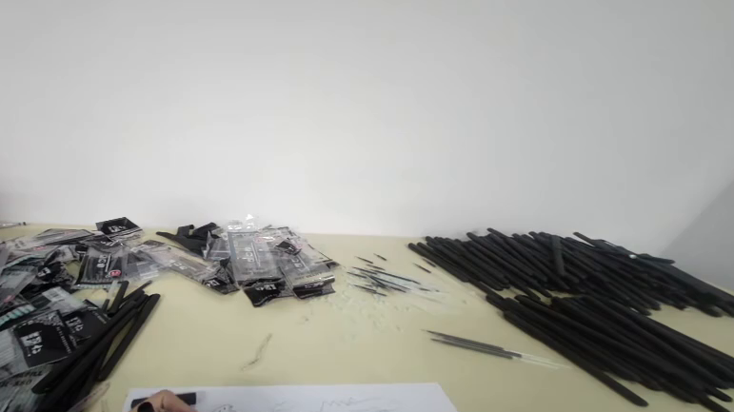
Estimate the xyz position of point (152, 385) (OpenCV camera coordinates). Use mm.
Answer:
(-194, 229, 233)

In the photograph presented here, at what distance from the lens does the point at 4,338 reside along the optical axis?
0.615ft

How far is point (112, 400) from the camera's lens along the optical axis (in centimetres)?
20.5

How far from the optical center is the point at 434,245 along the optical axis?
682 millimetres

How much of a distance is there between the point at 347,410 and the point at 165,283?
0.284 meters

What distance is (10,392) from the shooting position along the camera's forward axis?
0.170m

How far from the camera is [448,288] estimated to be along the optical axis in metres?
0.543

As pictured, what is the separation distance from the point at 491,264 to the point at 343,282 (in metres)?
0.271

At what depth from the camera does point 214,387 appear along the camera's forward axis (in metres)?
0.253

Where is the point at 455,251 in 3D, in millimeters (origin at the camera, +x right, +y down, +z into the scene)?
(147, 112, 659)

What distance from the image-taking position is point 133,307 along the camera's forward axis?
29.6cm

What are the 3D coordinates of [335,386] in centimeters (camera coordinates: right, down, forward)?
(-3.2, 23.6, 30.5)

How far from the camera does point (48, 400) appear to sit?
0.173 m

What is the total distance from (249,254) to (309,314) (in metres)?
0.146

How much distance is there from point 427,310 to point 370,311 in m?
0.081

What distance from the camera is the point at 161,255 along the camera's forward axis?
1.336 ft
